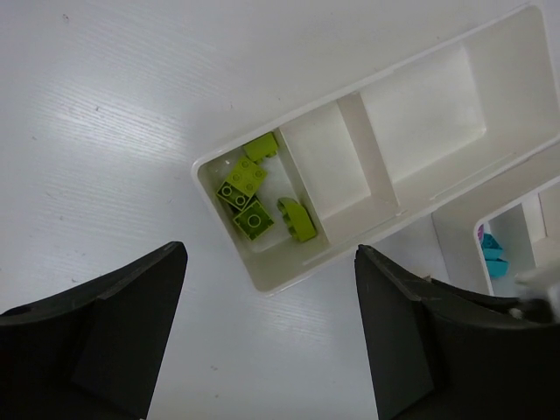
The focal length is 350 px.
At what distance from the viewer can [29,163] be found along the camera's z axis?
13.04 inches

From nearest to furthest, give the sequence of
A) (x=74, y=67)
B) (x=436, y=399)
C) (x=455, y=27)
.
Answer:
(x=436, y=399) < (x=74, y=67) < (x=455, y=27)

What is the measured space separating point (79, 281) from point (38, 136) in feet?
0.498

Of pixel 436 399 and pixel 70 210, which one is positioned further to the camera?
pixel 70 210

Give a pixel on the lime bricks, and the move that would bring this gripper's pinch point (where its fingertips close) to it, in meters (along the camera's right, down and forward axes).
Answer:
[254,220], offset (-0.021, -0.009, 0.207)

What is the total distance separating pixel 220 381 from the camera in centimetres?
42.7

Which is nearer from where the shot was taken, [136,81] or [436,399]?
[436,399]

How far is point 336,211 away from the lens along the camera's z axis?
1.367 ft

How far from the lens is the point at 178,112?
354mm

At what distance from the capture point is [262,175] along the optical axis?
344 millimetres

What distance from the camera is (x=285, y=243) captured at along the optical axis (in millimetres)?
400

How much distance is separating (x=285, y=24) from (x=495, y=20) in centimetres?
20.2

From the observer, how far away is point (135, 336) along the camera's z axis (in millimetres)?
100

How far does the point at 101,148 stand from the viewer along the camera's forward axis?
0.344 meters

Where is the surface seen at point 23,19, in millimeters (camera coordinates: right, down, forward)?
(-232, -175, 308)

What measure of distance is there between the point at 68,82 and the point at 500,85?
1.533 feet

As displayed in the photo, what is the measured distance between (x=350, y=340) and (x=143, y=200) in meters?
0.318

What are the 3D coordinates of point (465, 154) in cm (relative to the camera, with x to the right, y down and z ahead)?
(23.0, -7.3, 42.3)
